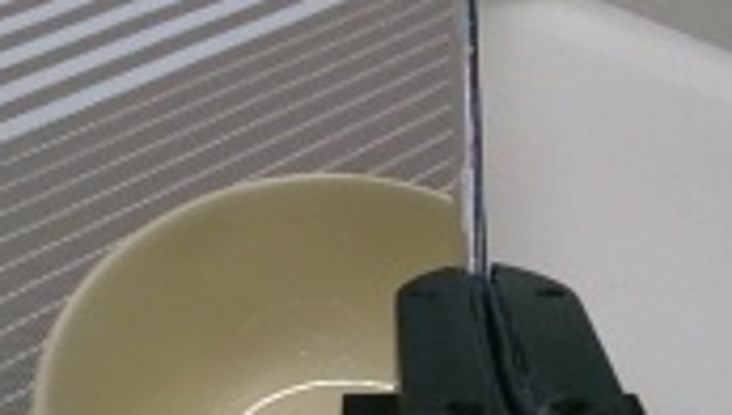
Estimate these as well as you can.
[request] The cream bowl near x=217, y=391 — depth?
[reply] about 260 millimeters
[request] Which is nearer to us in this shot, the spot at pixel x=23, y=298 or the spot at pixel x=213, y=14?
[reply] the spot at pixel x=23, y=298
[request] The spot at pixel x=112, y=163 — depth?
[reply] about 347 millimeters
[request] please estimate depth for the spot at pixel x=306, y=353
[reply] about 269 millimeters
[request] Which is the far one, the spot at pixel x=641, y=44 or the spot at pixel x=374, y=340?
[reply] the spot at pixel x=374, y=340
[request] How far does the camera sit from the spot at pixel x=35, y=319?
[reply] about 288 millimeters
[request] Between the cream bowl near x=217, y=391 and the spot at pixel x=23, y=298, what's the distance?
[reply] about 80 millimeters
